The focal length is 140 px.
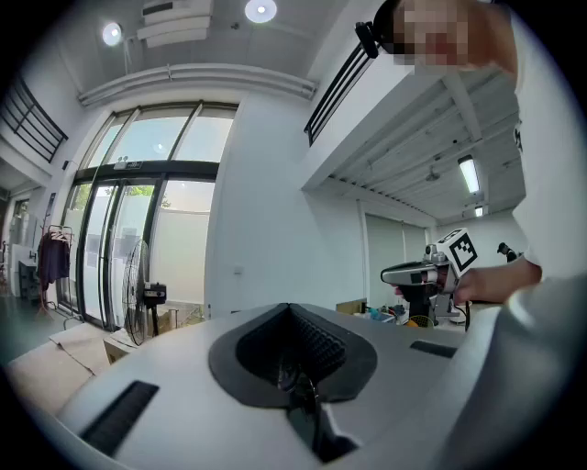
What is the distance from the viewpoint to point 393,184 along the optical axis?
6.765 ft

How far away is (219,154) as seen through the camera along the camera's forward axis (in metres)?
1.922

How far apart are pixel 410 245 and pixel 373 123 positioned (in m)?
3.485

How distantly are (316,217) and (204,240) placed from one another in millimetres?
1590

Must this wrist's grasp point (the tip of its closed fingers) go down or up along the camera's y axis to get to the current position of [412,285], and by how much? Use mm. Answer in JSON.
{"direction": "down", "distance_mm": 42}

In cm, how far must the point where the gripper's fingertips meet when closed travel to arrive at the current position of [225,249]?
156.9

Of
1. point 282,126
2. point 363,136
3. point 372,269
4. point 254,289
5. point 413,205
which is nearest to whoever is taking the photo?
point 363,136

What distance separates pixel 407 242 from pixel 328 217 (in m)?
2.655

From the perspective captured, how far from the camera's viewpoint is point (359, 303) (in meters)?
1.938

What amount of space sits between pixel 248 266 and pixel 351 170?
1.951 metres

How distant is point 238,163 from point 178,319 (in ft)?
7.043

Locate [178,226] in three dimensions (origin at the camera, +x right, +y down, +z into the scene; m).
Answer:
(-1.564, -0.132, 1.591)

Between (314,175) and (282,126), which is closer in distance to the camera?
(314,175)

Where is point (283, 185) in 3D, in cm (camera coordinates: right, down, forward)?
(-11.7, -69.1, 184.6)

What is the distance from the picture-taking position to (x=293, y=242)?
1765 millimetres

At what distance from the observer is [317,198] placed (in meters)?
2.005

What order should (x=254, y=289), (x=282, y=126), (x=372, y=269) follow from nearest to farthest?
(x=254, y=289)
(x=282, y=126)
(x=372, y=269)

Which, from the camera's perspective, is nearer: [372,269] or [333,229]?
[333,229]

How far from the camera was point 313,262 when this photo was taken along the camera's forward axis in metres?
1.815

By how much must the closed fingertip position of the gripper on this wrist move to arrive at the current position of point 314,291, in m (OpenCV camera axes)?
(0.280, 0.684, 1.641)

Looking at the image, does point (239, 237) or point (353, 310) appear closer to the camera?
point (239, 237)

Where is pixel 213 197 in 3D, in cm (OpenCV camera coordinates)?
(-94.9, -45.8, 150.6)

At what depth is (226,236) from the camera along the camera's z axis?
1.500 meters

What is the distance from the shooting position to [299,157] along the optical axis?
6.644ft

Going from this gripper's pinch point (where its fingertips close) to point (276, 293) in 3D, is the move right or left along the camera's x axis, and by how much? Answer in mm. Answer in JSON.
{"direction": "left", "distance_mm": 197}

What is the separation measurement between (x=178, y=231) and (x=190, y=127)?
6.572 ft

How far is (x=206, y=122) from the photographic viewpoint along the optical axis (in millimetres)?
1951
